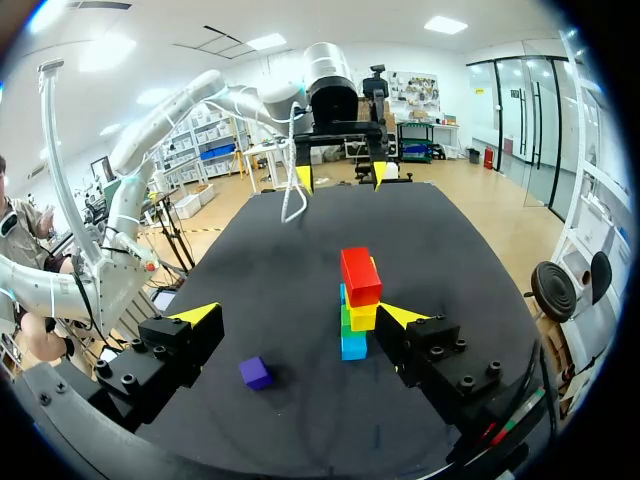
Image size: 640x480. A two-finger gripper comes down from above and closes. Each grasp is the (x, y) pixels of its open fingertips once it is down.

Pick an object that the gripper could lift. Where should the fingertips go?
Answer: [[241, 382], [278, 368]]

